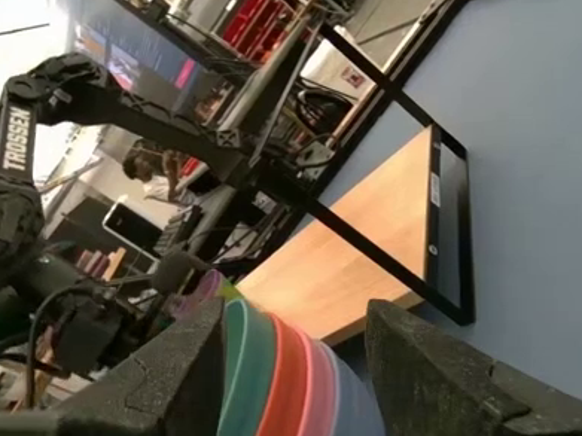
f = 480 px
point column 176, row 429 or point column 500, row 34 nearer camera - point column 176, row 429
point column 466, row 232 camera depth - 38.1 cm
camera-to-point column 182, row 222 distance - 126.2 cm
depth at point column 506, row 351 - 27.9 cm
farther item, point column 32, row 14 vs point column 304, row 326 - point column 32, row 14
